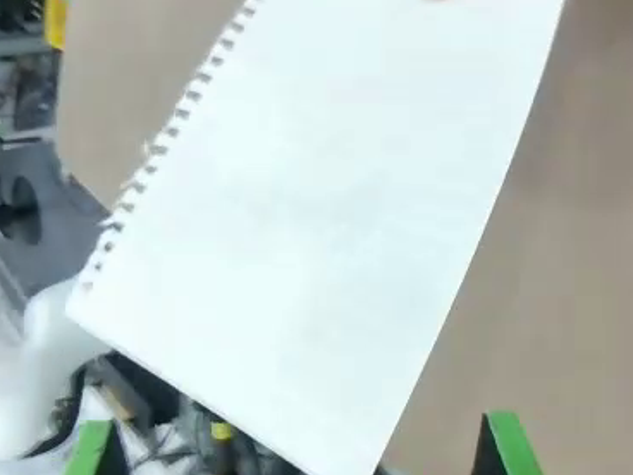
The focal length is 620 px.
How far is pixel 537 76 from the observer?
0.206 metres

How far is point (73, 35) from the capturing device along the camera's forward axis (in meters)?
0.729

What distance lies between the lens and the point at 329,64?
23.1cm

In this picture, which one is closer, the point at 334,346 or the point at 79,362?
the point at 334,346

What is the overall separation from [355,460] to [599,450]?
291 mm

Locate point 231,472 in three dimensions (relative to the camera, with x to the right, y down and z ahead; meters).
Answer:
(-0.139, 0.372, 0.945)

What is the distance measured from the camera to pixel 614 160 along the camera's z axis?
0.347m

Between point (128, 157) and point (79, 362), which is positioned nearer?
point (128, 157)

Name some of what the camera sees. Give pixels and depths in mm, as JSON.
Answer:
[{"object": "paper", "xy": [339, 200], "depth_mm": 213}]

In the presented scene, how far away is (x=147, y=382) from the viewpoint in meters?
1.042

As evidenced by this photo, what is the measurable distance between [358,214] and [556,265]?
0.232m

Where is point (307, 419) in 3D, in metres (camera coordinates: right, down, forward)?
(-0.003, 0.058, 0.194)

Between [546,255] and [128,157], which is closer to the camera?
[546,255]

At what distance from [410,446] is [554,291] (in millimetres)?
204

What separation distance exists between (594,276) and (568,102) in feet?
0.367

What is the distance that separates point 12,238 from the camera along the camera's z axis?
3343 millimetres

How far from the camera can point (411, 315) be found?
19.5 centimetres

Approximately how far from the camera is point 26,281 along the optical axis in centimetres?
344.1
